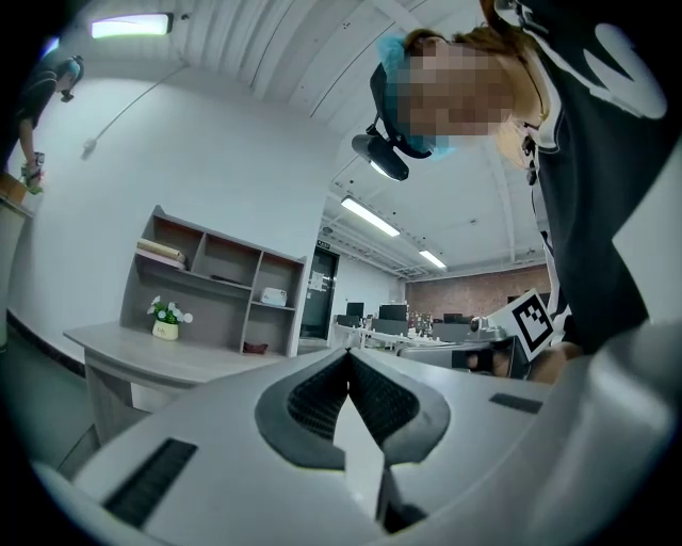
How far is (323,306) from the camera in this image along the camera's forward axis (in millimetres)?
4275

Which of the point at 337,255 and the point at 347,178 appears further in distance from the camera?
the point at 337,255

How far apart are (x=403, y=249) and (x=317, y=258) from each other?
7.710 feet

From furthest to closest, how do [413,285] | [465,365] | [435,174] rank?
[413,285] > [435,174] > [465,365]

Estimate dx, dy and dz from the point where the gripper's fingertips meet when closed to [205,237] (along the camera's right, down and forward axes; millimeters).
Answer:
(-716, -225, 549)

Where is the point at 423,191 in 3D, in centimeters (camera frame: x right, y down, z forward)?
(124.4, -127.2, 227.5)

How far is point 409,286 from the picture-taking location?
18.727ft

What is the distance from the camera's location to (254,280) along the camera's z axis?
80.2 centimetres

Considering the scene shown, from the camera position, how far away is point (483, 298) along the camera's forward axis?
385.6cm

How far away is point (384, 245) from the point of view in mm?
4163

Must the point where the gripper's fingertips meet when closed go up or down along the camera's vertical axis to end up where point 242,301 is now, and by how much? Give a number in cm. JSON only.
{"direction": "down", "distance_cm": 11.9}

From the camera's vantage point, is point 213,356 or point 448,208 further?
point 448,208

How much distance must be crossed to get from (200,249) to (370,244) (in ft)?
11.765

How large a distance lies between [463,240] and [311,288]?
3927 mm

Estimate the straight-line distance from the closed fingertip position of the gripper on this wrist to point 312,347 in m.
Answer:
4.042

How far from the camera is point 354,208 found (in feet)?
7.458

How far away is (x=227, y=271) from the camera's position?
2.611 ft

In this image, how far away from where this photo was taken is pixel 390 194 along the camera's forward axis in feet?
8.210

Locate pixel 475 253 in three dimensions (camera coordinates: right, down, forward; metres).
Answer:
(3.507, -0.484, 3.652)

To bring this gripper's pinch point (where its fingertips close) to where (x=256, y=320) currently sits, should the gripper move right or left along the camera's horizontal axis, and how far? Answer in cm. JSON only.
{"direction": "left", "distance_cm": 53.0}

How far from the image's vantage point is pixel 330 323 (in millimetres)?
4297

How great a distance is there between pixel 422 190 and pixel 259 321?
271.9cm

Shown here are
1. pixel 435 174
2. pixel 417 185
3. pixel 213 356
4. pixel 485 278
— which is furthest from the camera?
pixel 485 278

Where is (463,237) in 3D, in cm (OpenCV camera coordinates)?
(266.5, -77.1, 315.8)

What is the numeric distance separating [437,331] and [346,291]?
2794 mm

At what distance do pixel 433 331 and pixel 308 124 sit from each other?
3.129 meters

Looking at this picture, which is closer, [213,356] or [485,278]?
[213,356]
